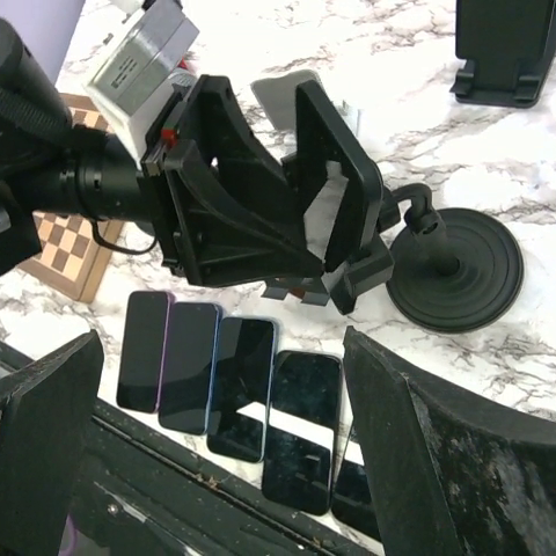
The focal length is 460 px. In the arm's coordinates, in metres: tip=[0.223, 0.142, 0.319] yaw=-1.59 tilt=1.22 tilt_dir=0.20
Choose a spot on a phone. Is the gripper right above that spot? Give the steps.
Phone: pixel (246, 344)
Spot straight below the gripper: (409, 385)
Error right in the image ≈ -0.161 m
Error up in the image ≈ 0.049 m
Image right, in the arm's axes = (cos(yaw), sin(yaw)) = (cos(-1.59), sin(-1.59)) = (-0.019, -1.000)
Image up, in the arm's axes = (-sin(yaw), cos(yaw)) = (1.000, -0.019)
Move = error right * image right + error up * image up = -0.161 * (-0.019, -1.000) + 0.049 * (1.000, -0.019) = (0.052, 0.160) m
Goal = tip + move = (0.223, 0.142) + (0.052, 0.160) = (0.275, 0.302) m
Length of the move = sqrt(0.052^2 + 0.160^2) = 0.168 m
Lined up (within 0.02 m)? 0.168 >= 0.02, so no
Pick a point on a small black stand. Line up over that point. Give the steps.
Small black stand: pixel (509, 39)
Spot straight below the gripper: (409, 385)
Error right in the image ≈ 0.119 m
Error up in the image ≈ 0.266 m
Image right, in the arm's axes = (cos(yaw), sin(yaw)) = (cos(-1.59), sin(-1.59)) = (-0.019, -1.000)
Image up, in the arm's axes = (-sin(yaw), cos(yaw)) = (1.000, -0.019)
Move = error right * image right + error up * image up = 0.119 * (-0.019, -1.000) + 0.266 * (1.000, -0.019) = (0.264, -0.124) m
Goal = tip + move = (0.223, 0.142) + (0.264, -0.124) = (0.487, 0.018) m
Length of the move = sqrt(0.264^2 + (-0.124)^2) = 0.292 m
Lined up to begin with (within 0.02 m)? 0.292 >= 0.02, so no
